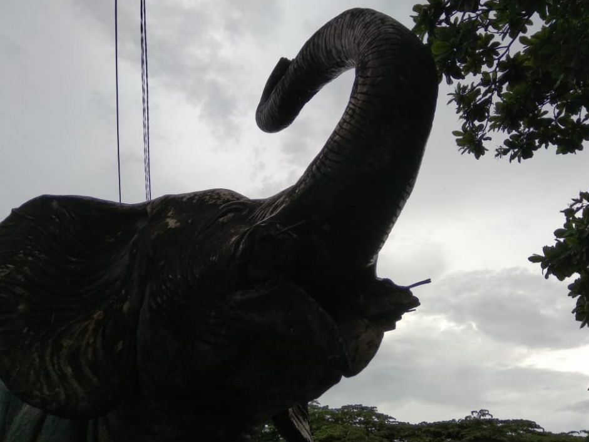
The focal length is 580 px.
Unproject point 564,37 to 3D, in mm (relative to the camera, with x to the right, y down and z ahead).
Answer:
(1896, -1287, 4060)

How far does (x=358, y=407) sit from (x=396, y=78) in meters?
9.68

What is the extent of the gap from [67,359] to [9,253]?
43cm

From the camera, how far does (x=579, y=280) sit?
4.37m

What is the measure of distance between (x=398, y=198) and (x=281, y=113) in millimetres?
949

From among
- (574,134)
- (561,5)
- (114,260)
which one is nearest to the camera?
(114,260)

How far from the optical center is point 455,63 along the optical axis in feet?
14.1

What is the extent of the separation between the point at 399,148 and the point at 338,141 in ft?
0.58

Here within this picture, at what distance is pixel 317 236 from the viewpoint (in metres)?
1.68

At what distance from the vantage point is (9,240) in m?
2.03

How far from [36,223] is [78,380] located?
1.93 feet

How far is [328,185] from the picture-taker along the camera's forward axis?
166 centimetres

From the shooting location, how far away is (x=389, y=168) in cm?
163

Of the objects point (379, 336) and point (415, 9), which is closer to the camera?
point (379, 336)

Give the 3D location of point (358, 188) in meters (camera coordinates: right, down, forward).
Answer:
(0.18, -0.09, 1.64)

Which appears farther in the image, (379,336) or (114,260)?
(114,260)

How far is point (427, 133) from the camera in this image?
5.48ft

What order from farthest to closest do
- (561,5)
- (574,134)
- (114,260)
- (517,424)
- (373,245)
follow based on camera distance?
(517,424) → (574,134) → (561,5) → (114,260) → (373,245)

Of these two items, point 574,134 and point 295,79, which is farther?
point 574,134

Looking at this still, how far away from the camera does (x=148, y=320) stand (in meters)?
1.88

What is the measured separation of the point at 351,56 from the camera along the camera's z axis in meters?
1.92

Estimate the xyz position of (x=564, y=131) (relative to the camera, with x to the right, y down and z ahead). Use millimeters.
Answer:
(2375, -785, 5090)

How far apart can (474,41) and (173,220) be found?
3170 millimetres
